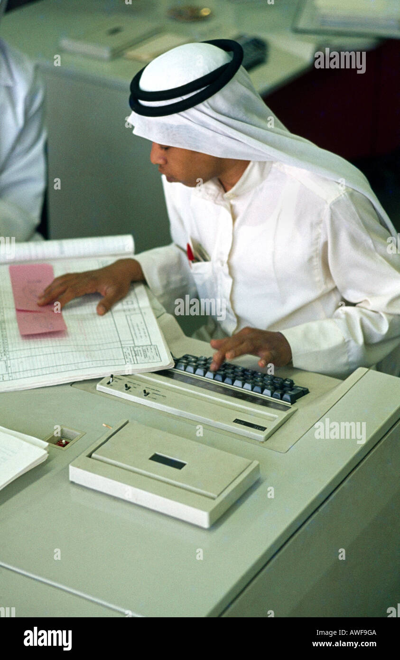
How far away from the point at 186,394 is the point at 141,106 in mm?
570

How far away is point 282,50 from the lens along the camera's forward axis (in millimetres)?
2867

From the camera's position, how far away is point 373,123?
11.9 ft

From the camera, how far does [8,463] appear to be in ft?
3.60

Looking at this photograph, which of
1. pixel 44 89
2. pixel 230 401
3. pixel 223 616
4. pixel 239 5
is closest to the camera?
pixel 223 616

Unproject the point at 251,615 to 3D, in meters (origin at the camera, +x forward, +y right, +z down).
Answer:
(0.94, 0.06, 0.35)

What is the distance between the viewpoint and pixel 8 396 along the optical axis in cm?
129

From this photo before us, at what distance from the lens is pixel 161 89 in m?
1.44

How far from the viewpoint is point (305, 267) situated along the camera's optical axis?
1571mm

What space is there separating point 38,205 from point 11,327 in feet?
3.43

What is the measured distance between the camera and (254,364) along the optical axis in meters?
1.45

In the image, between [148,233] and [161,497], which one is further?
[148,233]

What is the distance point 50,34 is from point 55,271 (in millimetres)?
1598

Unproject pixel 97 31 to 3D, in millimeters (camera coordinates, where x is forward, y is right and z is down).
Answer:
(2809, -371, -1084)

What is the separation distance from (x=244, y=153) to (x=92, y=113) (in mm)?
1302

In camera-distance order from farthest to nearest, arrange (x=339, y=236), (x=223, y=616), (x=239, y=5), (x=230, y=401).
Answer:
(x=239, y=5), (x=339, y=236), (x=230, y=401), (x=223, y=616)

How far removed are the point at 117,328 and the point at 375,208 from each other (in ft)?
1.87

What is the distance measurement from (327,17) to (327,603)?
8.32ft

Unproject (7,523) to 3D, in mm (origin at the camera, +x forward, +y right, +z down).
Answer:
(1015, -253, 253)

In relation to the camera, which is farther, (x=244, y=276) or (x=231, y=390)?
(x=244, y=276)

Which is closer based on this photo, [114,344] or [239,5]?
[114,344]

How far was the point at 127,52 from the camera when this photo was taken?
2.69 metres

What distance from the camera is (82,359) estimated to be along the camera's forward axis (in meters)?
1.37
